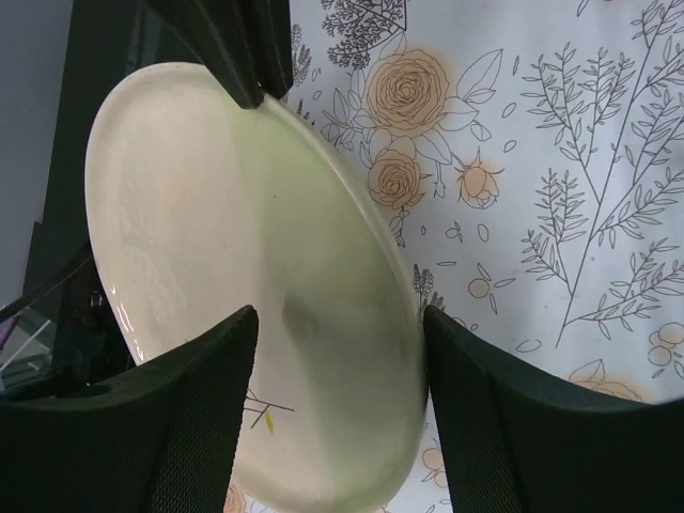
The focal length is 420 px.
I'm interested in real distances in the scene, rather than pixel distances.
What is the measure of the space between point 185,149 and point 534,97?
0.485 ft

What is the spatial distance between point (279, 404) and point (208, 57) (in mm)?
136

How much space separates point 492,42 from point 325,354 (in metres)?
0.15

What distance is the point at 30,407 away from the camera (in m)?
0.04

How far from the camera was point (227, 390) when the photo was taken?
0.368ft

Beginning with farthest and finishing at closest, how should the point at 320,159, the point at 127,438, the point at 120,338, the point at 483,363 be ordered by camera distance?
1. the point at 120,338
2. the point at 320,159
3. the point at 483,363
4. the point at 127,438

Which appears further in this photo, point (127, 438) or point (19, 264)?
point (19, 264)

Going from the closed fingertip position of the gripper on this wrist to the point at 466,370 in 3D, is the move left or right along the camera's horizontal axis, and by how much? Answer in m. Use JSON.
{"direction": "right", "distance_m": 0.030}

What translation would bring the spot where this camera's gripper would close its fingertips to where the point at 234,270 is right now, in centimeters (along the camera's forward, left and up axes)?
(2.6, 4.4, 1.5)

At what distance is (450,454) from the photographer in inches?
4.35

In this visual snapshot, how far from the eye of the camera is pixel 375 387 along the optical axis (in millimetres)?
147

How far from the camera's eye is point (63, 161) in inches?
11.18

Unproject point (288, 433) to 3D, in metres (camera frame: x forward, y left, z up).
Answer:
(0.182, 0.024, -0.075)

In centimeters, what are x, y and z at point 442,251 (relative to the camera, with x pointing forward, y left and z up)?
(19.8, -4.7, 0.4)

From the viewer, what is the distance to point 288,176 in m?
0.14

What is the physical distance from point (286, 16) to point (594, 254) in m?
0.15

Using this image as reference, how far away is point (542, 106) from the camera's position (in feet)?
0.58

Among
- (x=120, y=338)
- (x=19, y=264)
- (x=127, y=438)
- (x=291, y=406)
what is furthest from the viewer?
(x=19, y=264)

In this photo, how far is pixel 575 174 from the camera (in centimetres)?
17.6

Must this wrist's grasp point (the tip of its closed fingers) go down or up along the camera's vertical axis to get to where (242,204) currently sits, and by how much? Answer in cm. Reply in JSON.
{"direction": "up", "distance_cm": 4.0}

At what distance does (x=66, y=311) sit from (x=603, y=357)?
12.94 inches

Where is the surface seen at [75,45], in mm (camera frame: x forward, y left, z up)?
(271, 174, 141)

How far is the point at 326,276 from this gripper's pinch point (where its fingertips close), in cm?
1.5

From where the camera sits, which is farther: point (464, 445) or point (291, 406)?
point (291, 406)

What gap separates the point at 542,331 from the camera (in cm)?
18.5

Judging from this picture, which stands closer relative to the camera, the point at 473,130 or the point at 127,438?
the point at 127,438

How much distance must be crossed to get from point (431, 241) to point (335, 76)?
95 mm
